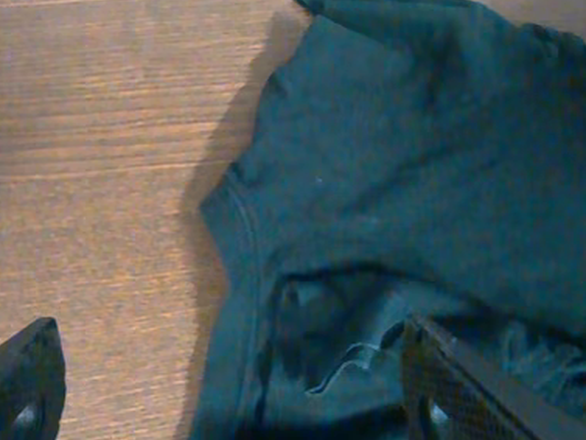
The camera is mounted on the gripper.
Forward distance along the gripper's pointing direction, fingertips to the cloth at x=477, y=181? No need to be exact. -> about 17cm
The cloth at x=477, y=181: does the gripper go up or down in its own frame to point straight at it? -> down
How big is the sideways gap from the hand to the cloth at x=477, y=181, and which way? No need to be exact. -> right 13cm
